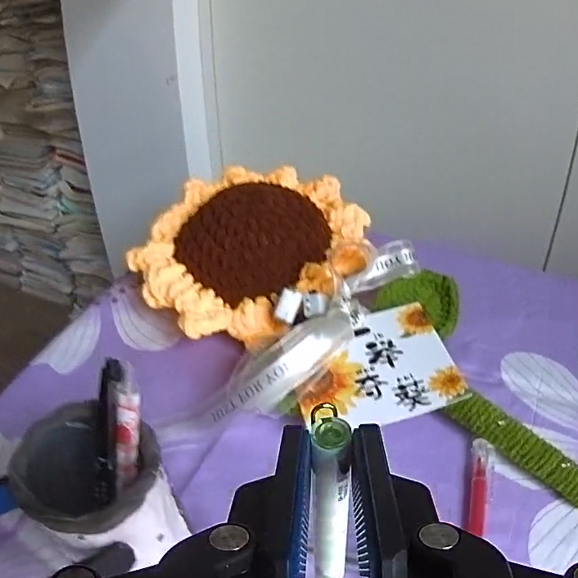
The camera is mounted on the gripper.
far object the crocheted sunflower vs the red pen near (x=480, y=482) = crocheted sunflower
